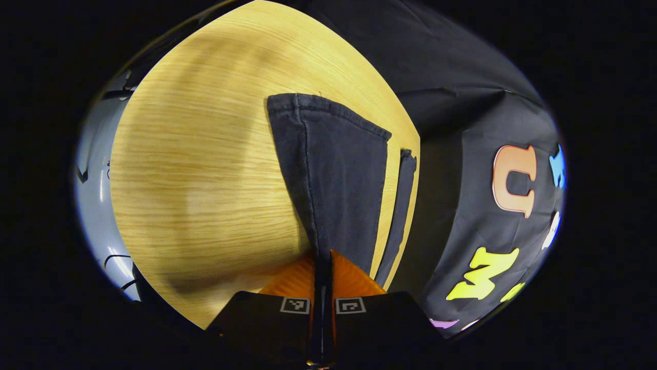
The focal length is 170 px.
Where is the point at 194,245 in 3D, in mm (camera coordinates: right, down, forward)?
(-79, 38, 68)

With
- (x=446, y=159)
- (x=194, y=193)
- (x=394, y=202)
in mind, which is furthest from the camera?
(x=446, y=159)

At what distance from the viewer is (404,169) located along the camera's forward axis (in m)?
0.372

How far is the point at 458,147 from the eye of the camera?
47.1cm

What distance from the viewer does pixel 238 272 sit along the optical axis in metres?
0.092

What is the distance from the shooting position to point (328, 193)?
147mm

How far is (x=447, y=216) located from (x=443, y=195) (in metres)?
0.092

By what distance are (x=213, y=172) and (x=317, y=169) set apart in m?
0.079

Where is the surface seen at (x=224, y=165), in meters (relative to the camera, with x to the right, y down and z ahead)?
(-0.059, -0.015, 0.080)

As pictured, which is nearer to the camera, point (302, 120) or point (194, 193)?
point (194, 193)

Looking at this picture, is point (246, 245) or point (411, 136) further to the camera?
point (411, 136)

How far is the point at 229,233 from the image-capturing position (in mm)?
88

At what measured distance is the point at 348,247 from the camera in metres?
0.197

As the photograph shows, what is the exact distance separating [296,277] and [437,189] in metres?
0.637

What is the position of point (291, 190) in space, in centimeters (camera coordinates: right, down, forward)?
(-2.7, 0.2, 12.3)

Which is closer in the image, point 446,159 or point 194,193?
point 194,193

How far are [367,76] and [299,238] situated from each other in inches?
10.31

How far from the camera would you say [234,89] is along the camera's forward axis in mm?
71

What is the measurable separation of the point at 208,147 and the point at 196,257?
0.075 meters

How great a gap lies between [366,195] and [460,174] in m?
0.514

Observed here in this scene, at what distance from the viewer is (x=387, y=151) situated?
28.0 cm

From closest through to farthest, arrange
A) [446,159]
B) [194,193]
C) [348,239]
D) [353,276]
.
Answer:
[194,193], [353,276], [348,239], [446,159]

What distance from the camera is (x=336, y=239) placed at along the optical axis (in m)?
0.170
